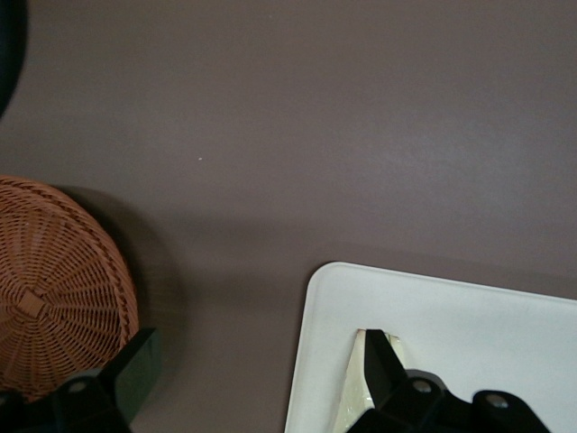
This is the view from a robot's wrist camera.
1. Can the camera see the tray right now? Yes or no?
yes
2. Find the basket. Give the pixel, then the depth in m.
(59, 289), 0.396 meters
3. Camera distance of pixel (432, 205) in m? Leave out the unit.
0.365
4. Does pixel (34, 43) fall at a range of less than 0.6 meters from the camera? Yes or no?
yes
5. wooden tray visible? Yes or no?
no
